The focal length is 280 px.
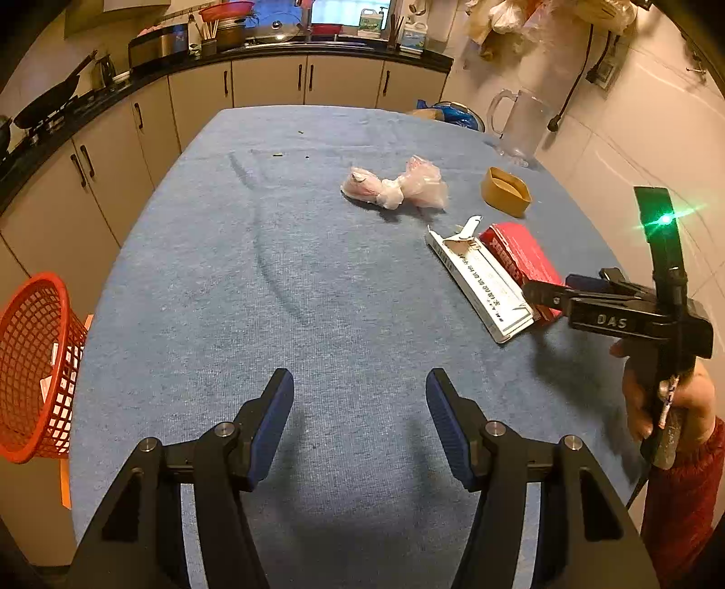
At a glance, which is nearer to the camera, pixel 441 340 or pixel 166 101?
pixel 441 340

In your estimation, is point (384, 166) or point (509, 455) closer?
point (509, 455)

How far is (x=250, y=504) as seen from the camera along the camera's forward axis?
0.370 feet

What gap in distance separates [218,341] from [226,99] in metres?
1.46

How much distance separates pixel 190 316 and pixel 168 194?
178 millimetres

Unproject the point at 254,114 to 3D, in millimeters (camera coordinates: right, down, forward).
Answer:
(-188, -333, 388)

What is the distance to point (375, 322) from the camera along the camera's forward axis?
0.19 metres

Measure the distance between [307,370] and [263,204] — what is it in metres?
0.17

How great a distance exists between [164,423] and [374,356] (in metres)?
0.14

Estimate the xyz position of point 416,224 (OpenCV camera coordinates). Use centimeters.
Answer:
(5.5, -7.6, 26.3)

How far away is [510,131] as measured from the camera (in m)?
0.42

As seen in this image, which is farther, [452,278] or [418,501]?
[452,278]

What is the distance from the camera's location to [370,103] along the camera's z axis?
1.16 m

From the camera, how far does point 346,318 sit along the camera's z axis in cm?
19.0

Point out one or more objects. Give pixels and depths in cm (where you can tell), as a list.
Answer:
- red mesh basket (36, 367)
- cluttered dark counter (272, 50)
- crumpled pink plastic bag (394, 184): 24.0 cm
- red packet (521, 258): 22.7 cm
- clear glass pitcher (521, 123)
- white box (480, 281): 21.4 cm

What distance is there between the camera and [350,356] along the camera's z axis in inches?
6.90

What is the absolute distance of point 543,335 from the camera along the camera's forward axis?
0.21 meters

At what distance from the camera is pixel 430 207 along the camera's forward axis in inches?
11.18
